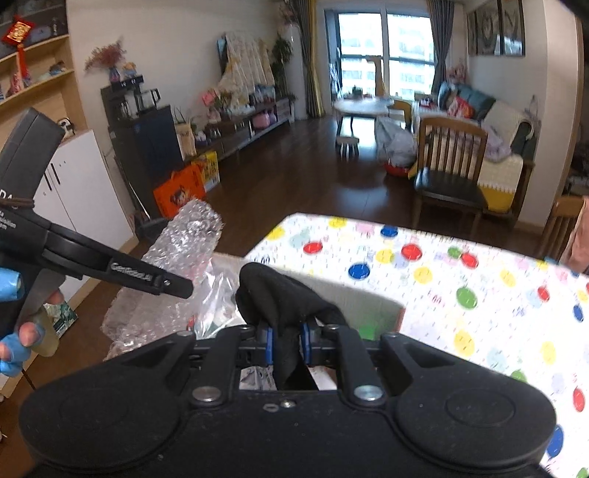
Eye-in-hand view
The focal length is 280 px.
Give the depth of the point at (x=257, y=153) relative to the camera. 121.6 in
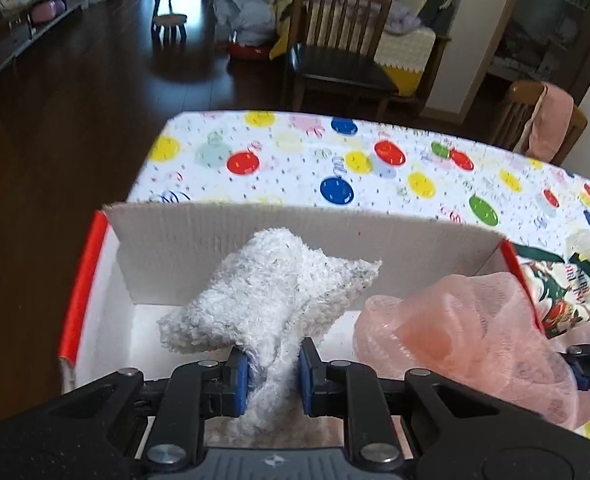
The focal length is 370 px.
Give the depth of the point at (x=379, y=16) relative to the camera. 55.4 in
